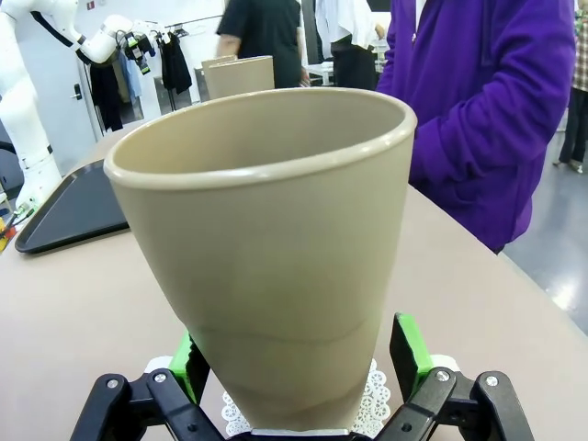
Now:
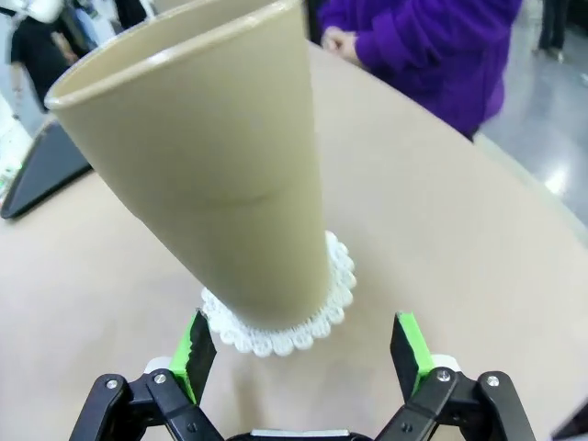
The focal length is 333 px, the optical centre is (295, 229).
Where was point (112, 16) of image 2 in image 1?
[158, 75]
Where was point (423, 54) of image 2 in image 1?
[463, 168]
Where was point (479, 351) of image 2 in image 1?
out of view
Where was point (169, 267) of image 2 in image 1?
hidden
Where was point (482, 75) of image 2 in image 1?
[516, 192]
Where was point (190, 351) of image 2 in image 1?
on the gripper
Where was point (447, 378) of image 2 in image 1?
on the gripper
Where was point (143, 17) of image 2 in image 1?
[186, 86]
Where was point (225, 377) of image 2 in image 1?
out of view
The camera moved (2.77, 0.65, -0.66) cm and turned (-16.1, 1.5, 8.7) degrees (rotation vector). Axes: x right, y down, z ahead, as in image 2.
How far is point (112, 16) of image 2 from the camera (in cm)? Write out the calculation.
Match in image 1: (158, 75)
Lens distortion: too large to triangulate
Depth ≈ 280.0 cm
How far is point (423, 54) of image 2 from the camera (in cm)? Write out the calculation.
Match in image 1: (463, 168)
Lens distortion: too large to triangulate
Depth ≈ 41.3 cm
